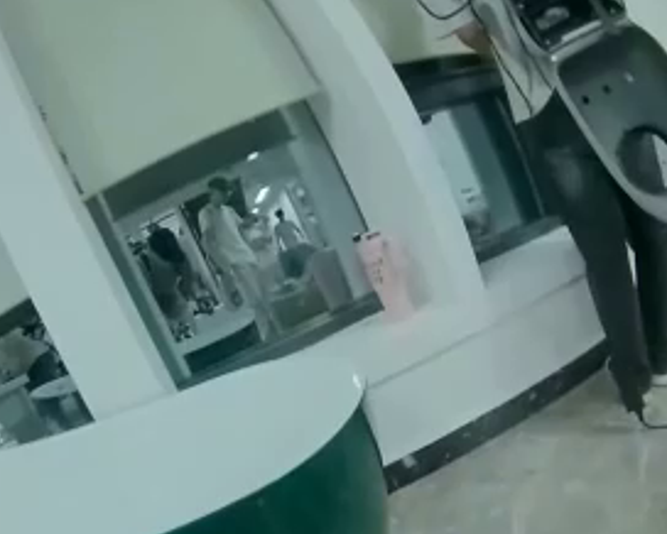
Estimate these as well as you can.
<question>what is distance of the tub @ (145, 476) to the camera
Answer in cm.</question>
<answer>67.0</answer>
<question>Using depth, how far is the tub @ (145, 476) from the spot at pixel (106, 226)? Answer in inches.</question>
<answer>34.5</answer>
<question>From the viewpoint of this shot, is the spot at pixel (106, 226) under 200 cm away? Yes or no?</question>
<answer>Yes</answer>
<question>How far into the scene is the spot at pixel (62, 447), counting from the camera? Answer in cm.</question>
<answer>65.3</answer>
